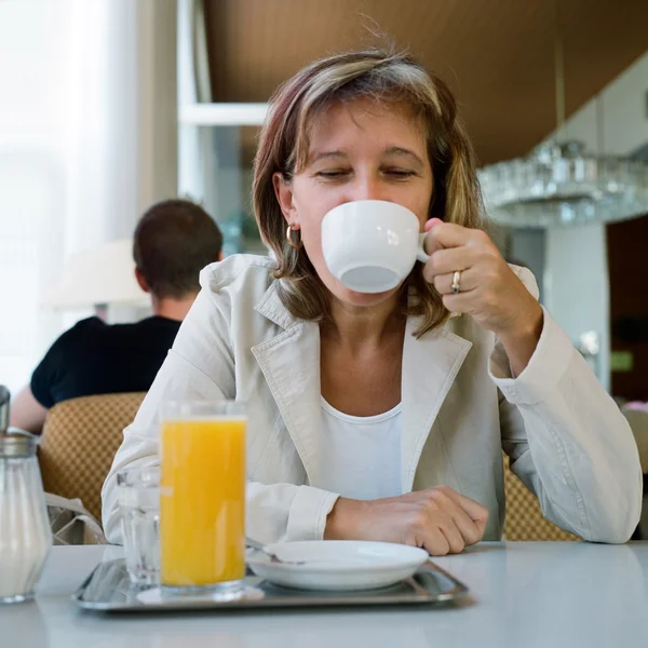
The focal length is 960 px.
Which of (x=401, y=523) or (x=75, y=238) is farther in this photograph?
(x=75, y=238)

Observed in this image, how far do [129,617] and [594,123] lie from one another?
821 cm

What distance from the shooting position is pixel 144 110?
4.33m

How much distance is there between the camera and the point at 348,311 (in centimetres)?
137

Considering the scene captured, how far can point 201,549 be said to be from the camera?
0.68 meters

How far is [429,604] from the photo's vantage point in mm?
675

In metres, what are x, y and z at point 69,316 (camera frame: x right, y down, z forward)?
(-1.10, -0.03, 4.17)

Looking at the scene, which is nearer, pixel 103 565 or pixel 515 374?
pixel 103 565

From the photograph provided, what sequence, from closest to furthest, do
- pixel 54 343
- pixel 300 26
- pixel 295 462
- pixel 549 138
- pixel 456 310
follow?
1. pixel 456 310
2. pixel 295 462
3. pixel 54 343
4. pixel 300 26
5. pixel 549 138

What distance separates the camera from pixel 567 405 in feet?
3.38

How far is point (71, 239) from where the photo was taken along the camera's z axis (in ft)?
13.6

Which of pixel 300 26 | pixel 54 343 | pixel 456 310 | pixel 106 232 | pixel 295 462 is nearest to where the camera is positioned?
pixel 456 310

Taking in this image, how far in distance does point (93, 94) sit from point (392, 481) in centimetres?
339

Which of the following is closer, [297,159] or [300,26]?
[297,159]

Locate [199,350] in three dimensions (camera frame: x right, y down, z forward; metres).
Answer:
(-0.17, 0.04, 1.29)

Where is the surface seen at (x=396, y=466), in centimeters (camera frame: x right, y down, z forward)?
(10, 19, 127)

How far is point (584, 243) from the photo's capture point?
887 centimetres

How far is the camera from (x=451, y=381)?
1.28 metres

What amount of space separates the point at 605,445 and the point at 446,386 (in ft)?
0.83

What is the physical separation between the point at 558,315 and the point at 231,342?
8421mm

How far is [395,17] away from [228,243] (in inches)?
75.3

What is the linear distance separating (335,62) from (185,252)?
1.29 meters

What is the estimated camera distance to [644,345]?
26.8 feet
